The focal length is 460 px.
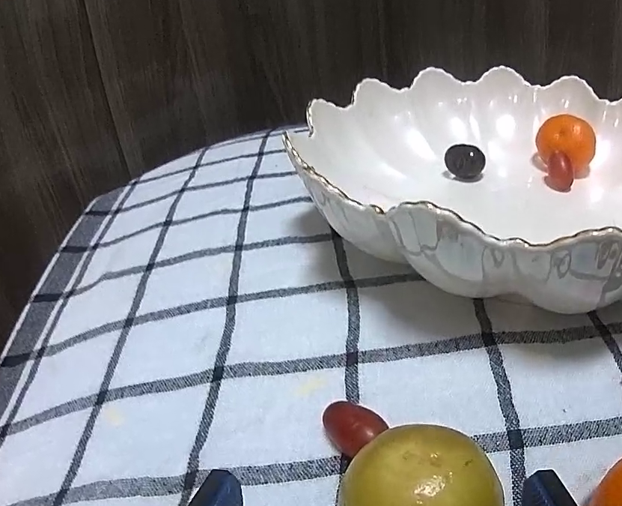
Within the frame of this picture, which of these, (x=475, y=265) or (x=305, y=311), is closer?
(x=475, y=265)

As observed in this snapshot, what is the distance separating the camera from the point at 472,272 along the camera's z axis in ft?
0.549

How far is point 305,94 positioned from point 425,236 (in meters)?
0.518

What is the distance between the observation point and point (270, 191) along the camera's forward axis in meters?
0.351

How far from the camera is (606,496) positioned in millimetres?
95

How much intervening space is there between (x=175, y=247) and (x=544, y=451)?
0.821ft

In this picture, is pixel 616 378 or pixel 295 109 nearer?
pixel 616 378

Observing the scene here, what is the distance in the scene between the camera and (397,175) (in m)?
0.320

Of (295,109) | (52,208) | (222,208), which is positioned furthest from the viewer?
(295,109)

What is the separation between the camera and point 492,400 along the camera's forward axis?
0.535 feet

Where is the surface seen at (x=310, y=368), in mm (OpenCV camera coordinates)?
(-1, 49, 194)

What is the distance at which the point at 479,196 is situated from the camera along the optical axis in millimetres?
290

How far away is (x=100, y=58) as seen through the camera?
0.421 metres

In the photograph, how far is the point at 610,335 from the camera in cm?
18.0

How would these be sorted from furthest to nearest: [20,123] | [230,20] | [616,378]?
[230,20] → [20,123] → [616,378]

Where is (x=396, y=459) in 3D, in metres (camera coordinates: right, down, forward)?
(0.021, 0.052, 0.107)

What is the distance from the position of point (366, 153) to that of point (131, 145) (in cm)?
29.7

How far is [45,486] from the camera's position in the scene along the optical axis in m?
0.158

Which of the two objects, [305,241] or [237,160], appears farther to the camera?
[237,160]

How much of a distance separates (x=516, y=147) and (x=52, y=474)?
0.373 m

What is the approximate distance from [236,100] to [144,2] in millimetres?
180

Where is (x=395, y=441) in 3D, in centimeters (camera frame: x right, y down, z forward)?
(2.2, 4.9, 11.2)

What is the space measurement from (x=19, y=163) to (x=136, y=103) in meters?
0.141
